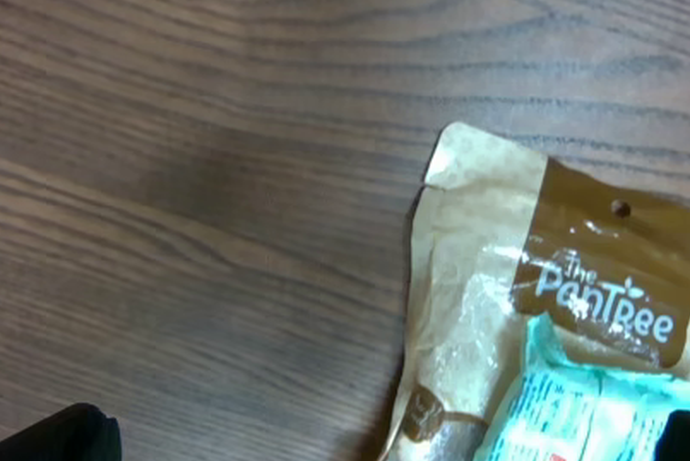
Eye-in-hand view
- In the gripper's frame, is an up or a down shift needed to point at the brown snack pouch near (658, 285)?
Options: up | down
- down
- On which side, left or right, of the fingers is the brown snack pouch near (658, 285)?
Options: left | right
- right
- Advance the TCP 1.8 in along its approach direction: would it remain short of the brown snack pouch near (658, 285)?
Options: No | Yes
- Yes
